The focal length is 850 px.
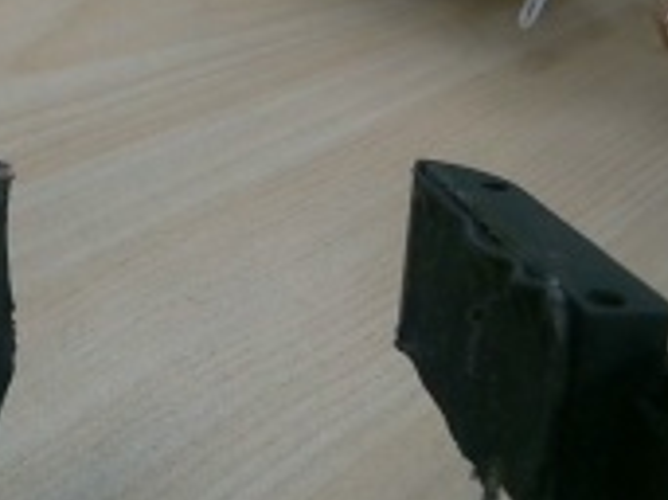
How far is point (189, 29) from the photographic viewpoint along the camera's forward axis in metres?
0.20

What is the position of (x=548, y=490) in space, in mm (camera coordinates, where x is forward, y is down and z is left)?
(81, 20, -18)

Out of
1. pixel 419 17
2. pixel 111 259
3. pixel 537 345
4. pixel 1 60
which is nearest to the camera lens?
pixel 537 345

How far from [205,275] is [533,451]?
87 mm

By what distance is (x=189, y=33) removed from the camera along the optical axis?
20.3cm

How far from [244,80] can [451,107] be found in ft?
0.17

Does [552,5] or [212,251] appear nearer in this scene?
[212,251]

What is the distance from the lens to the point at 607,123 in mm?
234

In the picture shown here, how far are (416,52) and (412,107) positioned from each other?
0.02m

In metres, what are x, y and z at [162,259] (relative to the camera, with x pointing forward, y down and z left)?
(0.157, 0.002, 0.032)

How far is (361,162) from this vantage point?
7.57 inches

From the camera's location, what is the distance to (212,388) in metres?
0.14

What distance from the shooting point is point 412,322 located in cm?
10.6

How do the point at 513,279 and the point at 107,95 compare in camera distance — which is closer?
the point at 513,279

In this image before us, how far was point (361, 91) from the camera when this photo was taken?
0.21 meters

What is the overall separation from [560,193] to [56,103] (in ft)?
0.38

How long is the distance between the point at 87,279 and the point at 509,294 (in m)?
0.09

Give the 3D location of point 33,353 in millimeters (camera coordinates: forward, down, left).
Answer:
(135, 17, 49)

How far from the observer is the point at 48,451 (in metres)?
0.13

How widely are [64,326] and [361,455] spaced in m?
0.05

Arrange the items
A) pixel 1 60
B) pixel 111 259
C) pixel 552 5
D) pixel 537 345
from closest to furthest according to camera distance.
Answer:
pixel 537 345
pixel 111 259
pixel 1 60
pixel 552 5

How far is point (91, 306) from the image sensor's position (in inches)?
5.69
